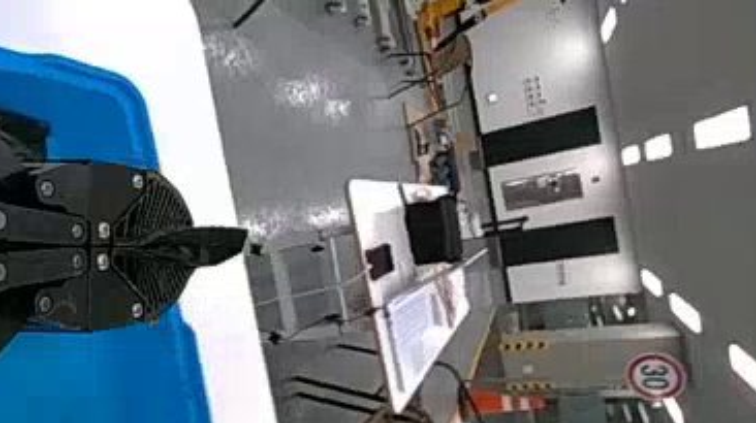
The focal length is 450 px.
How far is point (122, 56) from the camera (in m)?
0.450
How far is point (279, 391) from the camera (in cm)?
186.4
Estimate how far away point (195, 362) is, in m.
0.359
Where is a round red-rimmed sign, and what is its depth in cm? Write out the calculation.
Location: (655, 376)
Opposite edges: (656, 353), (656, 401)
Span in the image = 401 - 353 = 48 px
True span ≈ 46.5 cm
Depth = focal length · true span / span in the image = 450 · 46.5 / 48 = 435.9 cm
